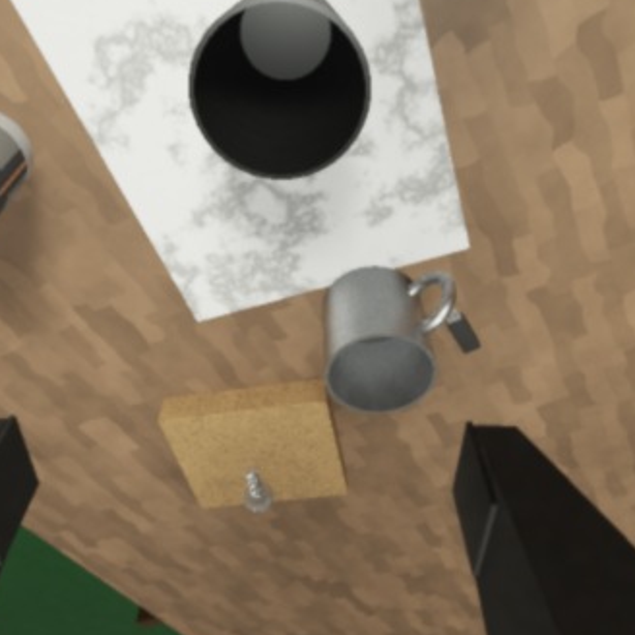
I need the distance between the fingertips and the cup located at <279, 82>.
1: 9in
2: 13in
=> 2
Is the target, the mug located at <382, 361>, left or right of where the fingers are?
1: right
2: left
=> 1
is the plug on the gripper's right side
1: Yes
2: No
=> 1
